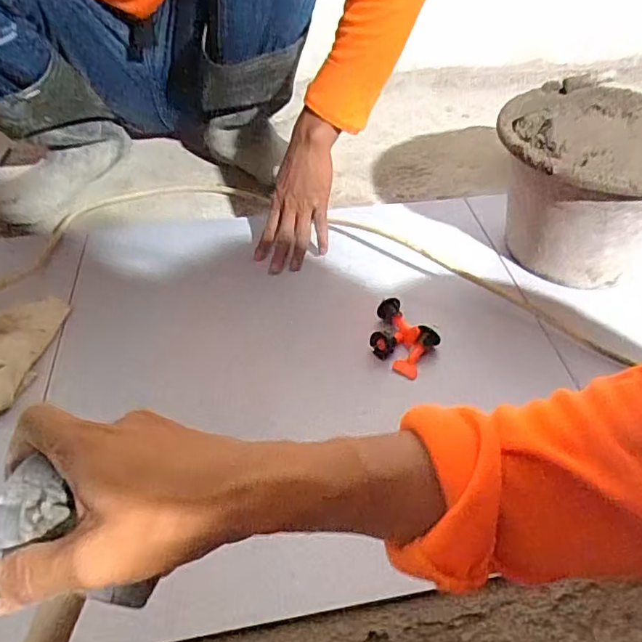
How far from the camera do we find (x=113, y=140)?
98.0 centimetres

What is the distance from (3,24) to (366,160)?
1.977 ft

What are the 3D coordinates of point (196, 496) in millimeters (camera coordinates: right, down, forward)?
(-55, 78, 252)

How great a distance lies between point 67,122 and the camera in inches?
34.78

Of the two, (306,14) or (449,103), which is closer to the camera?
(306,14)

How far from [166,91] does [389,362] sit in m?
0.586

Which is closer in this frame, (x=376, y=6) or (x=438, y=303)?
(x=376, y=6)

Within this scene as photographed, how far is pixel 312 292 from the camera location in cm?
80.8

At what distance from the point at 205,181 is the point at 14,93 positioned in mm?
321

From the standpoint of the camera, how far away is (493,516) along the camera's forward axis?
250mm

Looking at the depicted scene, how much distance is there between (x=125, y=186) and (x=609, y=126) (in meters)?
0.771

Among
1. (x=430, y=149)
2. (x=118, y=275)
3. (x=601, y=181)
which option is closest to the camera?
(x=601, y=181)

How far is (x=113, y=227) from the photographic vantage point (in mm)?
902

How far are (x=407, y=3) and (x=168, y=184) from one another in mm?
512

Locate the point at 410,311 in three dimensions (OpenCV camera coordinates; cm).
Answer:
(13.1, -1.4, 78.9)

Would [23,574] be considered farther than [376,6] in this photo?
No

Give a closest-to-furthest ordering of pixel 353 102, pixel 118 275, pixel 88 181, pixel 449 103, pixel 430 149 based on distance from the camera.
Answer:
pixel 353 102 < pixel 118 275 < pixel 88 181 < pixel 430 149 < pixel 449 103

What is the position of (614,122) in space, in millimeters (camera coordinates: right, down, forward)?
(379, -257, 686)

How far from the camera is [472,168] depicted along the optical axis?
40.63 inches

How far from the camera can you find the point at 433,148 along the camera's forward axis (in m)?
1.103

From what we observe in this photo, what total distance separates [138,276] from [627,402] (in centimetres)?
67.4

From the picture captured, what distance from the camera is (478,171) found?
3.353 ft

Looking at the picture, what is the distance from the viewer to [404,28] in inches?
27.68
